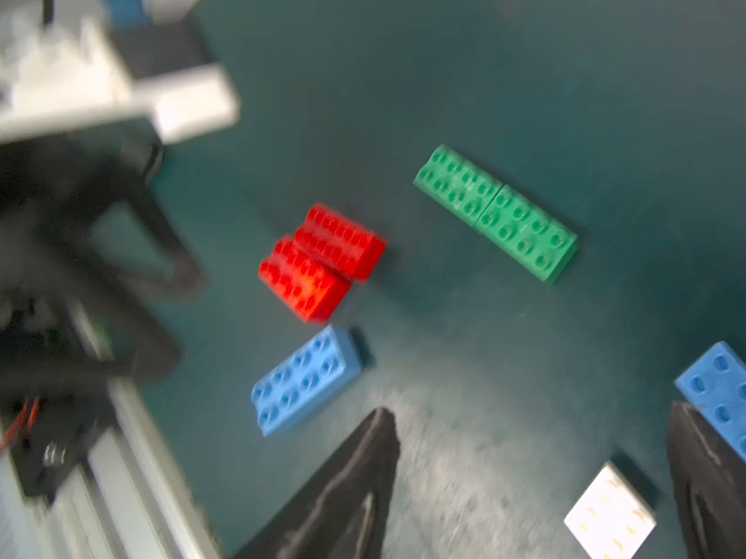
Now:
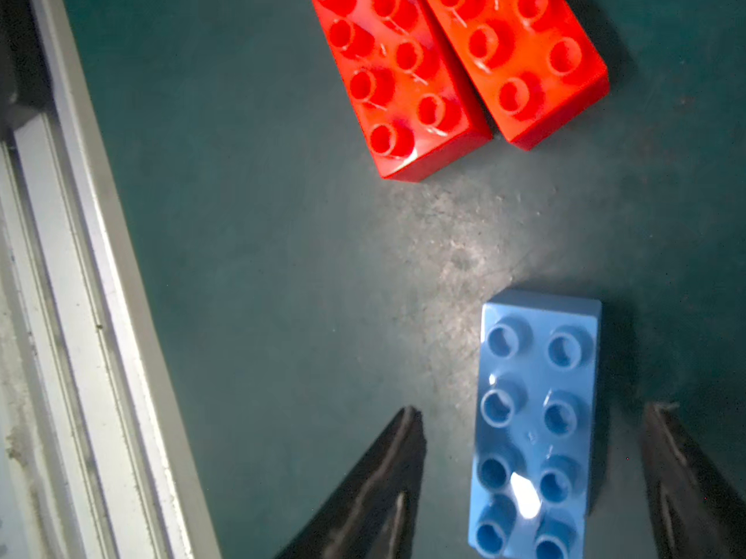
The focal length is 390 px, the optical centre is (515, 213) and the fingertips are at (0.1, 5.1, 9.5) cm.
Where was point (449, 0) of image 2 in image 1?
[313, 246]
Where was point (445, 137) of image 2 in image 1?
[325, 290]
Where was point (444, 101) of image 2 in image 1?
[321, 278]
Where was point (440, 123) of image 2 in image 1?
[321, 286]
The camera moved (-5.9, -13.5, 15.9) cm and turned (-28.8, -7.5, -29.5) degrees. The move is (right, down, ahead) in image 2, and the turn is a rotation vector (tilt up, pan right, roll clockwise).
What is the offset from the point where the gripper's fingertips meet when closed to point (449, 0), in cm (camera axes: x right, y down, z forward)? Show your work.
Match in image 1: (313, 246)
Lens distortion: small, but non-square pixels can throw off triangulation
Depth by eye: about 11.3 cm
Right of the camera: about -1.9 cm
Down from the camera: about -5.8 cm
Offset = (right, down, depth) - fingertips = (-1.9, -5.8, 11.3) - (0.1, 5.1, 9.5) = (-2.0, -10.9, 1.8) cm
Between the fingers? no
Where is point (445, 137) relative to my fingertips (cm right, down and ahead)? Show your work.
Match in image 1: (325, 290)
Lens distortion: small, but non-square pixels can throw off triangulation
Depth by eye: about 11.3 cm
Right of the camera = (x - centre x) * depth / focal length = (445 - 515) * 11.3 / 390 = -2.0 cm
Down from the camera = (y - centre y) * depth / focal length = (137 - 213) * 11.3 / 390 = -2.2 cm
Offset = (right, down, depth) - fingertips = (-2.0, -2.2, 11.3) - (0.1, 5.1, 9.5) = (-2.1, -7.3, 1.8) cm
Between the fingers? no
